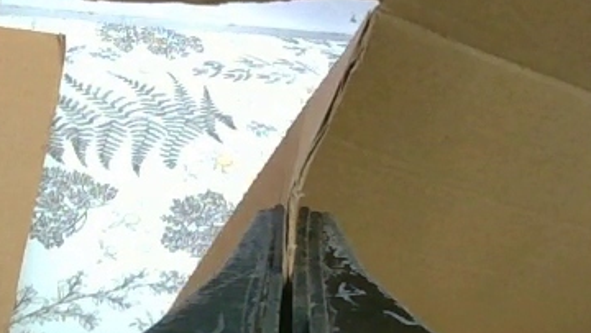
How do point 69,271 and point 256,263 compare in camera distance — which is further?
point 69,271

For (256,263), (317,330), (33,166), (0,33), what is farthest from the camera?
(0,33)

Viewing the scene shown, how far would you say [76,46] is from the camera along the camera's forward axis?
49.8 centimetres

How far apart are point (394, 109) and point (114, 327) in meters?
0.239

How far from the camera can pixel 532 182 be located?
0.607ft

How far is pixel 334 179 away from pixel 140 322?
0.710 ft

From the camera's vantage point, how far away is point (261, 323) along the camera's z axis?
0.280 ft

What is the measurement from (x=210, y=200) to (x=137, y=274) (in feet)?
0.238

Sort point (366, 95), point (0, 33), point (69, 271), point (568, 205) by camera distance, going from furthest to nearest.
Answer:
point (0, 33)
point (69, 271)
point (568, 205)
point (366, 95)

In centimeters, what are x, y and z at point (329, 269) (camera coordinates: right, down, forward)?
(0.5, 1.5, 10.5)

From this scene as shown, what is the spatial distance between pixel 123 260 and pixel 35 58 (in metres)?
0.166

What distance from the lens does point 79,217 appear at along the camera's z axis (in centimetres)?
38.8

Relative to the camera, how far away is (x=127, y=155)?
1.426ft

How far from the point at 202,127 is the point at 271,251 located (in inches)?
14.49

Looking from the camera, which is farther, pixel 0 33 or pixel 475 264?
pixel 0 33

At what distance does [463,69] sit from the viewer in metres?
0.149

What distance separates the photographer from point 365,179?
6.78 inches

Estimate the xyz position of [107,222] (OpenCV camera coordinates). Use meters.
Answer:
(-0.103, 0.030, 0.391)

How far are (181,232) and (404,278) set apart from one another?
0.708ft

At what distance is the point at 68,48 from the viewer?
1.618ft

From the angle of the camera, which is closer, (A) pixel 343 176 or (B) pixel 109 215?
(A) pixel 343 176

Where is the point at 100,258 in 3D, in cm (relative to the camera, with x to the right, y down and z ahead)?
(-10.1, 4.8, 37.3)

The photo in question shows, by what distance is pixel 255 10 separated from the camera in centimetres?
60.2
